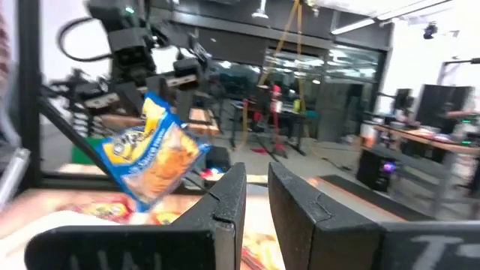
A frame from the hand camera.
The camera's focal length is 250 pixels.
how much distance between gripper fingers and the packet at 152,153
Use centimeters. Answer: 22.8cm
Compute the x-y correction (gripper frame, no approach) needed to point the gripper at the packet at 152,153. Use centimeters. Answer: left 11.9cm; down 7.3cm
